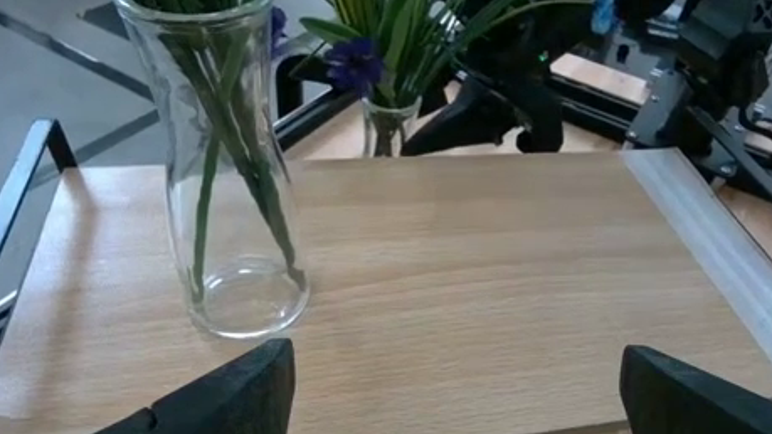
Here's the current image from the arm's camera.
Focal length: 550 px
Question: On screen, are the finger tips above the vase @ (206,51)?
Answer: No.

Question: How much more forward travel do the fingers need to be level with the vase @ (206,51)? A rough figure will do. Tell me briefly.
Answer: Estimated 3 in.

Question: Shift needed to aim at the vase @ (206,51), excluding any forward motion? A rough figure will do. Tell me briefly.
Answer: About 3 in to the left and 3 in up.

